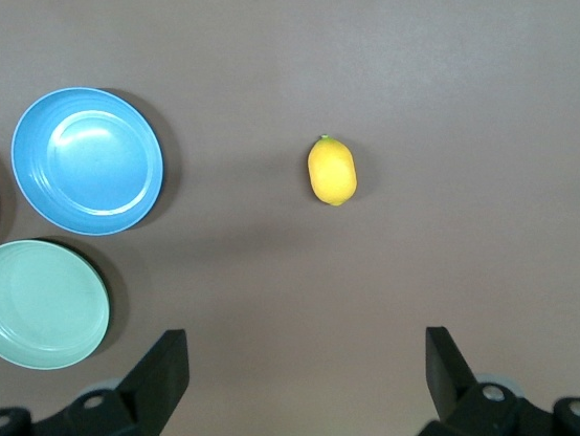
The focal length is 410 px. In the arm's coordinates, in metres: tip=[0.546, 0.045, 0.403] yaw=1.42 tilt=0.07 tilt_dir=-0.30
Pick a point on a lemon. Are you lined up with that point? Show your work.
Lemon: pixel (333, 176)
Spot straight below the gripper: (326, 182)
Offset right in the image ≈ 0.009 m
Offset up in the image ≈ 0.007 m
Image right, in the arm's axes = (cos(yaw), sin(yaw)) = (cos(1.42), sin(1.42)) = (0.150, 0.989)
Image up, in the arm's axes = (-sin(yaw), cos(yaw)) = (-0.989, 0.150)
Move = offset right × image right + offset up × image up = 0.009 × (0.150, 0.989) + 0.007 × (-0.989, 0.150) = (-0.006, 0.010) m
New position = tip + move = (0.546, 0.045) + (-0.006, 0.010) = (0.540, 0.055) m
Length of the move = √((-0.006)² + 0.010²) = 0.012 m
Lined up (within 0.02 m)? 0.012 < 0.02, so yes
